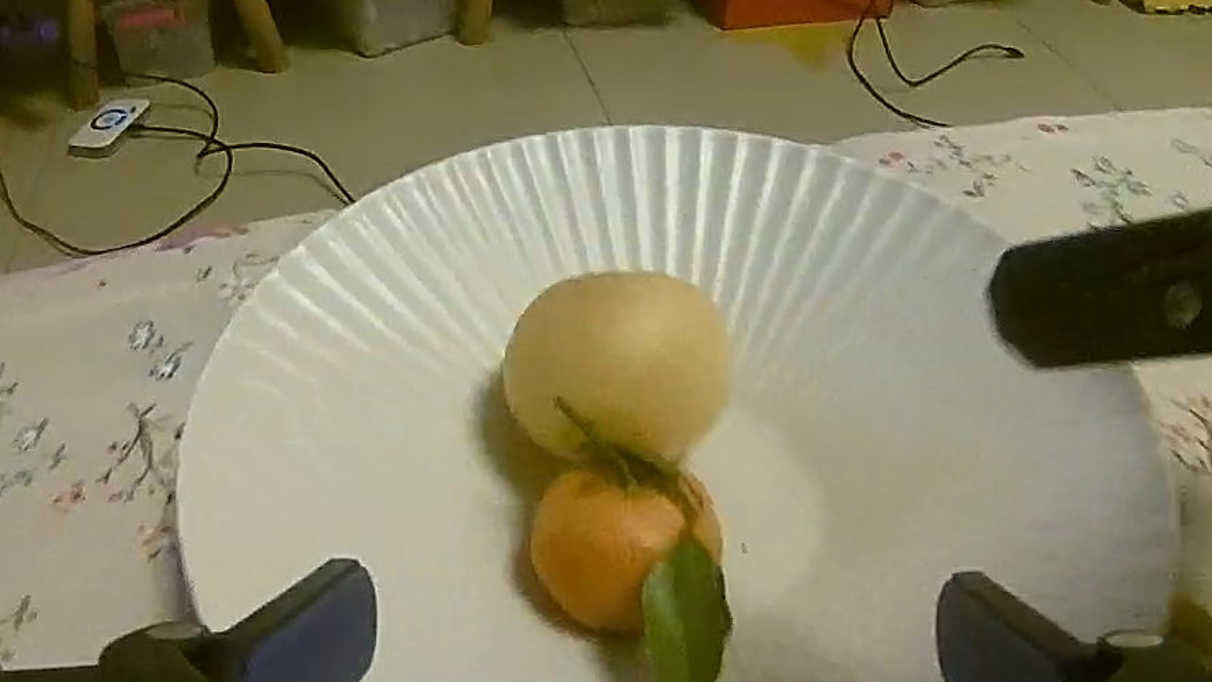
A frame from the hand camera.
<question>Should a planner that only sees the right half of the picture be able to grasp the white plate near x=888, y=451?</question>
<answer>Yes</answer>
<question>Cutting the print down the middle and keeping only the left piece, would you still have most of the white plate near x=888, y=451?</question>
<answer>No</answer>
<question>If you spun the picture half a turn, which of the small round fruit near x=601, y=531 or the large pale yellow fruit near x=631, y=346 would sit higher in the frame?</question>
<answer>The small round fruit</answer>
